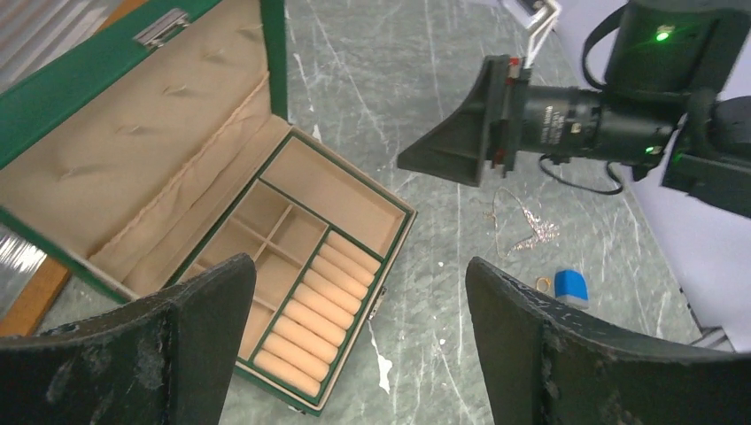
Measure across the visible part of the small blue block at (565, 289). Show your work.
Physical span ~ 4.7 cm
Edge pixels: (554, 289), (586, 289)
Span in pixels = 586 - 554 = 32 px
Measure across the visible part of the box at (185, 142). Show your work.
Physical span ~ 29.9 cm
Edge pixels: (52, 62), (391, 267)
Span in pixels = sqrt((391 - 52)**2 + (267 - 62)**2) = 396 px
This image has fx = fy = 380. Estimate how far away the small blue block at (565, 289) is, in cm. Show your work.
Distance from the camera = focal length * physical span / span in pixels = 380 * 4.7 / 32 = 55.8 cm
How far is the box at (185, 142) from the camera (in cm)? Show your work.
Distance from the camera = focal length * physical span / span in pixels = 380 * 29.9 / 396 = 28.7 cm
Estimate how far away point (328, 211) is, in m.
0.391
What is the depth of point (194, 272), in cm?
32.0
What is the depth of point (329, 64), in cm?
53.6
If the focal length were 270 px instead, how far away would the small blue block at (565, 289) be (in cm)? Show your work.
Distance from the camera = focal length * physical span / span in pixels = 270 * 4.7 / 32 = 39.7 cm
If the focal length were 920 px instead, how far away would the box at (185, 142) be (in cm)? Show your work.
Distance from the camera = focal length * physical span / span in pixels = 920 * 29.9 / 396 = 69.5 cm
